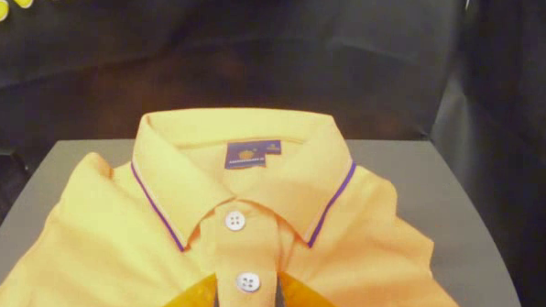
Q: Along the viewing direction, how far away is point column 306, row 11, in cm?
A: About 48.9 cm.
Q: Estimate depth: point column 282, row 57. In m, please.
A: It's about 0.564 m away.
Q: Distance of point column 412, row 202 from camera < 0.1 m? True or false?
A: false
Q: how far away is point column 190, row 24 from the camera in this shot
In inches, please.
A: 18.8 in, roughly.
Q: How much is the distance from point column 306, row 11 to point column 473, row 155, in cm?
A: Just about 44.3 cm.
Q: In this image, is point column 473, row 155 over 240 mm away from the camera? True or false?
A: true
